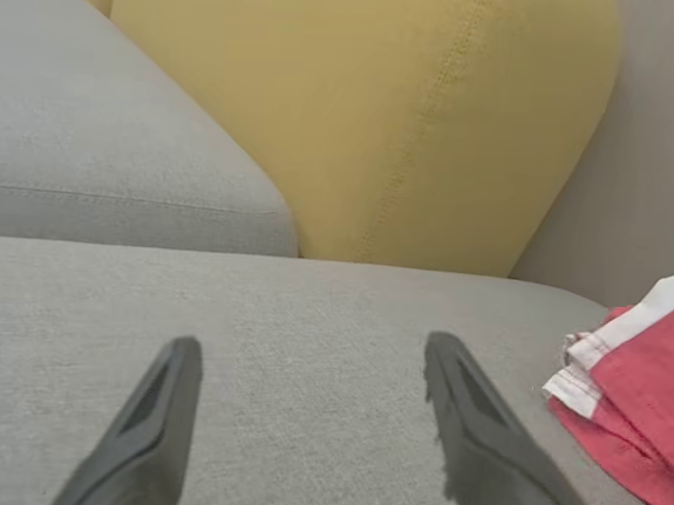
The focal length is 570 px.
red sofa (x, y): No red sofa in this image.
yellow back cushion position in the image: (368,57)
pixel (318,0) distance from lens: 72.8 centimeters.
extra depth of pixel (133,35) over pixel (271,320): 91.1 centimeters.
